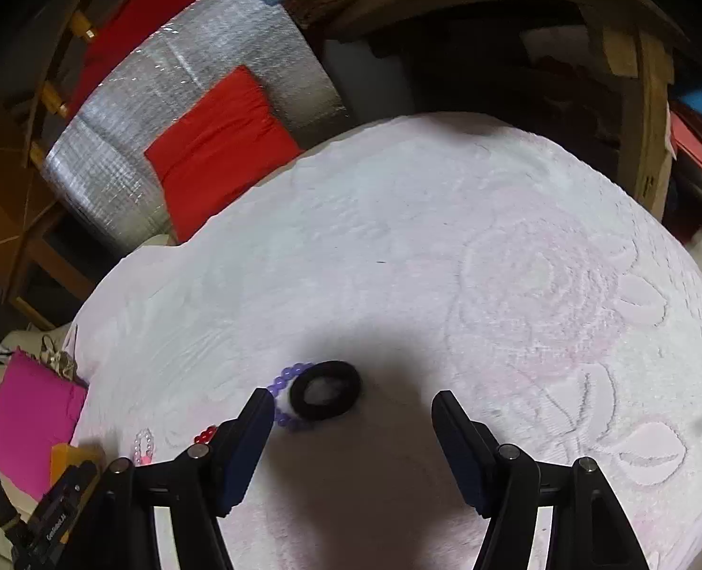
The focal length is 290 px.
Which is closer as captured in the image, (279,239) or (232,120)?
(279,239)

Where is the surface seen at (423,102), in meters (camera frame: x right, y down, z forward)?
(0.233, -0.603, 0.801)

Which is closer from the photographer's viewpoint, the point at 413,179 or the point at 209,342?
the point at 209,342

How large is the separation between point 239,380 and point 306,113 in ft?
2.767

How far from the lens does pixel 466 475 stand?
6.9 cm

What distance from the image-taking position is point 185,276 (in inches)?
16.88

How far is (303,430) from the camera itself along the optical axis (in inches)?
6.89

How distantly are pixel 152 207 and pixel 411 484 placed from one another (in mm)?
1111

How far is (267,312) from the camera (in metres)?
0.263

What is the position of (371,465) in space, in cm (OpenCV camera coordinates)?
(1.2, 10.2, 14.3)

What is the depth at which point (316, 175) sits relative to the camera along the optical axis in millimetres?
416

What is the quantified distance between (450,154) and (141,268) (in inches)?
25.24

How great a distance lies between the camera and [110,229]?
823 millimetres

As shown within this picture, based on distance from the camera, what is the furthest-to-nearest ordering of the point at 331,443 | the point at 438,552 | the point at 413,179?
the point at 413,179 > the point at 331,443 > the point at 438,552

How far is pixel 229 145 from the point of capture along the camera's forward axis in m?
0.649

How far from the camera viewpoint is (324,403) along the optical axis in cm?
18.1

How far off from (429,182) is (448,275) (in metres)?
0.128

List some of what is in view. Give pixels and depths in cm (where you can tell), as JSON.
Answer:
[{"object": "towel", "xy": [440, 267], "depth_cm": 21.0}, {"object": "purple bracelet", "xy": [283, 379]}]
